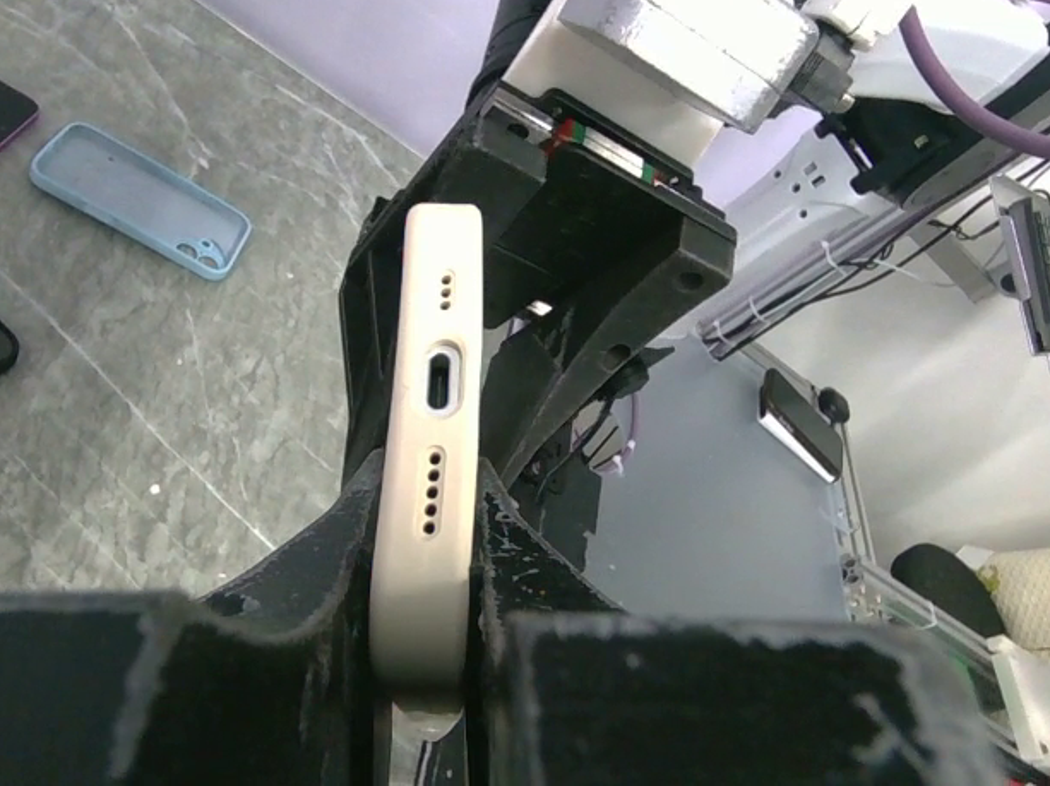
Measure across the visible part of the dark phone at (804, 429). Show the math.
True size ≈ 15.1 cm
Opposite edges: (760, 388), (842, 464)
Size in the image = sqrt((842 - 760)^2 + (464 - 388)^2) = 112 px
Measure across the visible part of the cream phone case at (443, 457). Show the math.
True size ≈ 1.2 cm
Opposite edges: (385, 454), (476, 460)
Size in the image = sqrt((476 - 385)^2 + (460 - 454)^2) = 91 px
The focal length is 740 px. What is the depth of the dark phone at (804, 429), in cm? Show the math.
Distance = focal length * true size / size in the image = 740 * 15.1 / 112 = 99.8 cm
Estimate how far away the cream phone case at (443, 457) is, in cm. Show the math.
Distance = focal length * true size / size in the image = 740 * 1.2 / 91 = 9.8 cm
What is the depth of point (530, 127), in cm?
18.5
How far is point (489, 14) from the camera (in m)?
0.74
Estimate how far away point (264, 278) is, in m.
0.60
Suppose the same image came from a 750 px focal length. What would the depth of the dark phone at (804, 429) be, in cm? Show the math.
Distance = focal length * true size / size in the image = 750 * 15.1 / 112 = 101.1 cm
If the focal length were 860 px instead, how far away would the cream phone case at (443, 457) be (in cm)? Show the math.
Distance = focal length * true size / size in the image = 860 * 1.2 / 91 = 11.3 cm
